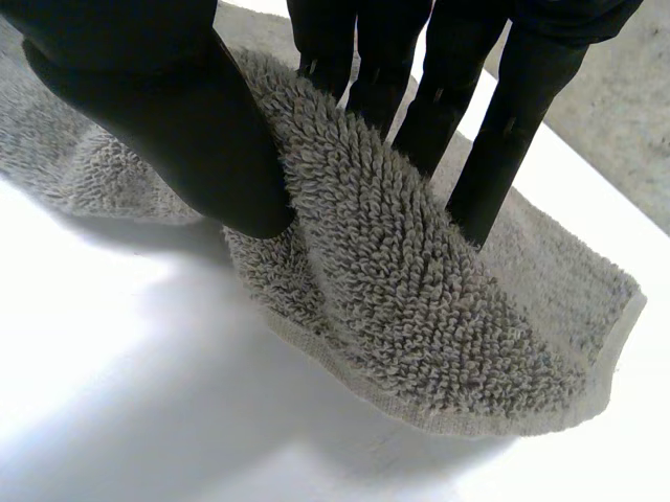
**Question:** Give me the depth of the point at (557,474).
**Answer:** about 19.3cm

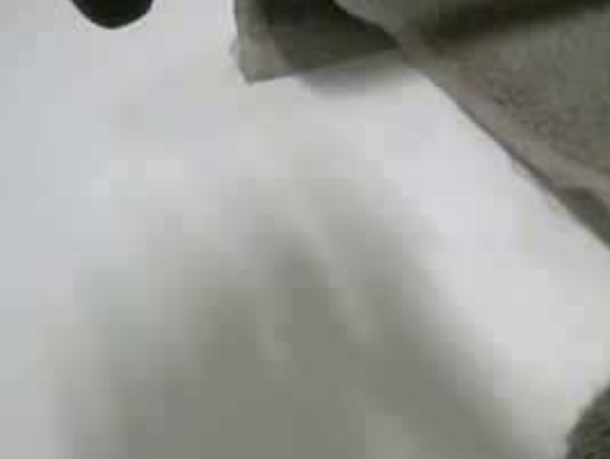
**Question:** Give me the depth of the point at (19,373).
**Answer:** about 25.5cm

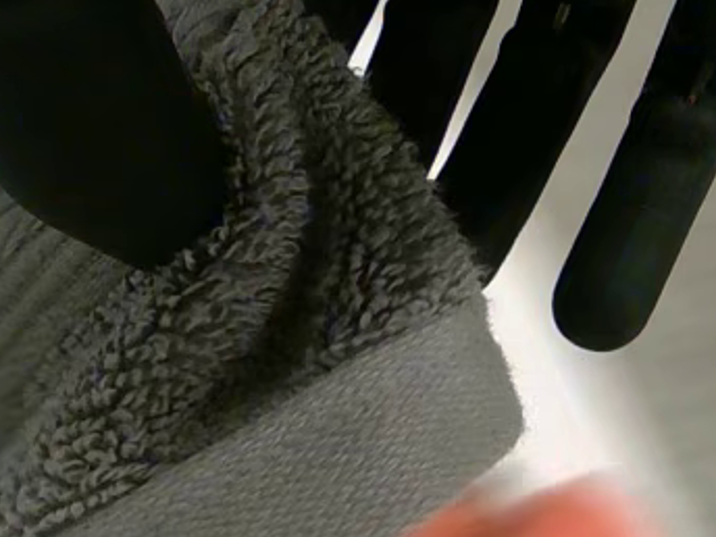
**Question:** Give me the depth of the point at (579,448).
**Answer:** about 54.2cm

